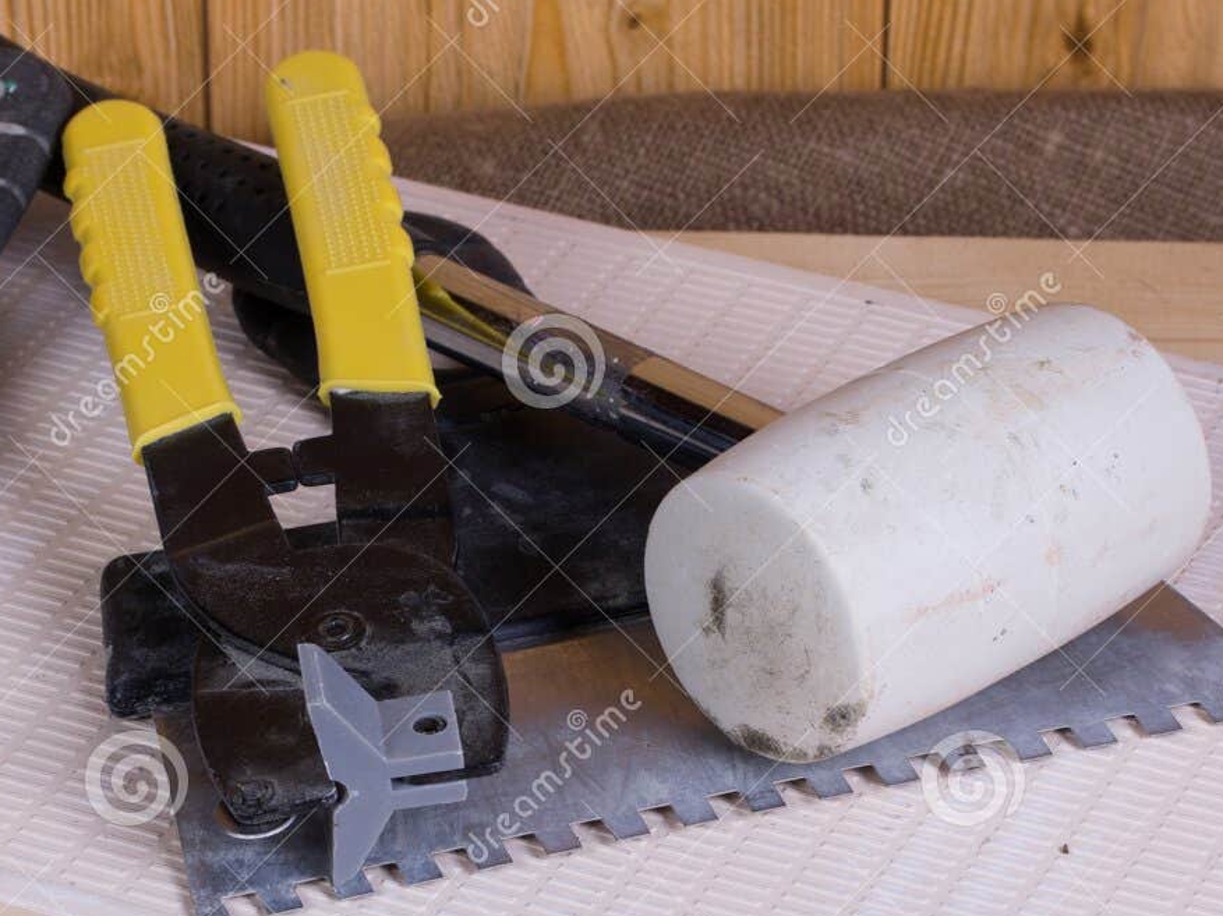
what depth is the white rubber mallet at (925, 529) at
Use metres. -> 0.64 m
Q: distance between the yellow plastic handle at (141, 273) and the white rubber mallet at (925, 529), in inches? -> 6 in
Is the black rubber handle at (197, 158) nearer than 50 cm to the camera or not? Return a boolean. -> false
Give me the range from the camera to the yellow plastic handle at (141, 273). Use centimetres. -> 70 cm
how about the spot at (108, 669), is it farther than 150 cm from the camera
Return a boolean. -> false
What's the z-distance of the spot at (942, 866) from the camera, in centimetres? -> 65 cm
